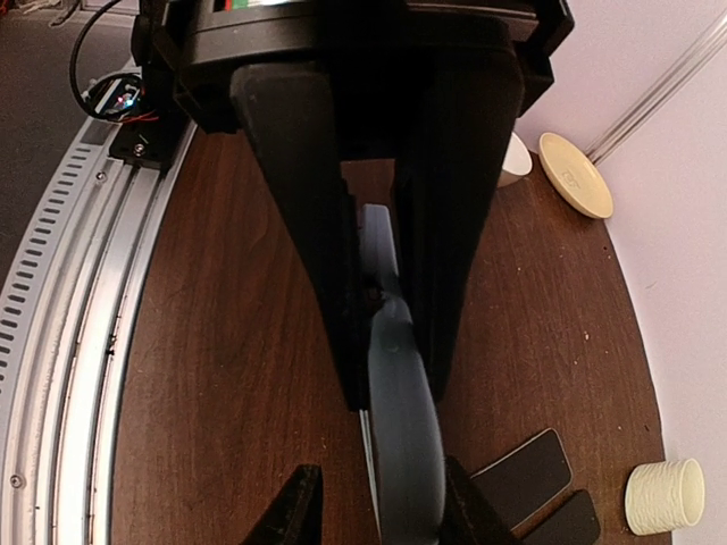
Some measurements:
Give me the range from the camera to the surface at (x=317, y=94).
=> 0.066 m
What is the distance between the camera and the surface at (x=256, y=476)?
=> 0.247 m
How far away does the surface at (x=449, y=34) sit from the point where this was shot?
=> 0.066 m
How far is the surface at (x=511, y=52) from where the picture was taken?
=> 0.067 m
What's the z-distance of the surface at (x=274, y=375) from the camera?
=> 0.291 m
